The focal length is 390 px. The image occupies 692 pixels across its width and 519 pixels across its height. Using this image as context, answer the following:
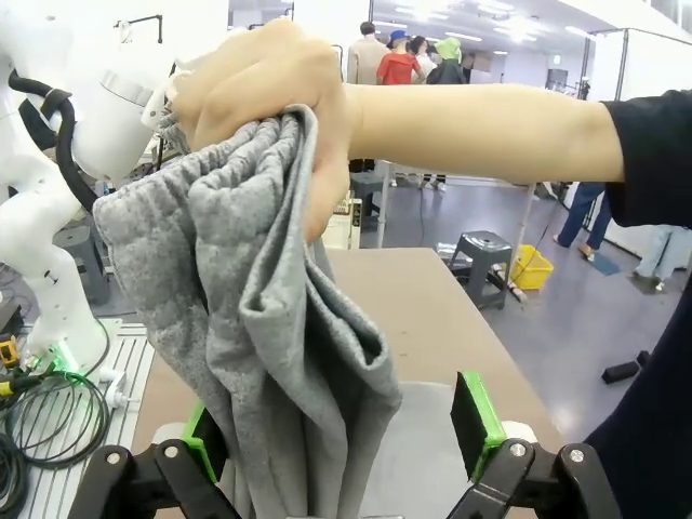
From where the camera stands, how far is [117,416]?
62.0cm

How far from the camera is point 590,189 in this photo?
2.698 meters

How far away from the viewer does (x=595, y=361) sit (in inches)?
72.44

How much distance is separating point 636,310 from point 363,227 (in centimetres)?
222.2

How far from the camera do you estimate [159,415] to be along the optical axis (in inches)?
18.59

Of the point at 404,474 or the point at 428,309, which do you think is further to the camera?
the point at 428,309

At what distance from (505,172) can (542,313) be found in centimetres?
226.8

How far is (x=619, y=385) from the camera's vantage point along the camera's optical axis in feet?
5.493

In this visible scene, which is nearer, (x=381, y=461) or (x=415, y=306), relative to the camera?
(x=381, y=461)

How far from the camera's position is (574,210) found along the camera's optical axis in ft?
9.427

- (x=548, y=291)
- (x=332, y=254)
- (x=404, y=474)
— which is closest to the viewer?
(x=404, y=474)

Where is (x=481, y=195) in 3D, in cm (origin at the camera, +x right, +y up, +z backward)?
(150.5, 83.2, -412.8)

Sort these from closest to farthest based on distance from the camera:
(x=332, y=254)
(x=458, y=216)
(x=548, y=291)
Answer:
(x=332, y=254), (x=548, y=291), (x=458, y=216)

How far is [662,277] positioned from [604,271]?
570mm

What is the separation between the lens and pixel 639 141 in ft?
0.865

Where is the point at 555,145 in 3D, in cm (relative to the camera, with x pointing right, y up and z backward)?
(16.8, 10.0, -27.4)

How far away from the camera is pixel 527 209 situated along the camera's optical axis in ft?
7.643

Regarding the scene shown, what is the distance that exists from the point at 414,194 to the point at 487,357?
136.44 inches

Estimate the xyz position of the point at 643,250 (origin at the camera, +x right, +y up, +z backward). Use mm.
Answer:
(2798, 186, -2931)

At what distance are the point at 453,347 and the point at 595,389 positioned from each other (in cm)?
157.5

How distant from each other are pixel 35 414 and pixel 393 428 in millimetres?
693

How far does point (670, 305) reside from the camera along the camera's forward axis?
233.8 cm

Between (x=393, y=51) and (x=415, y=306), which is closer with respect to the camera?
(x=415, y=306)
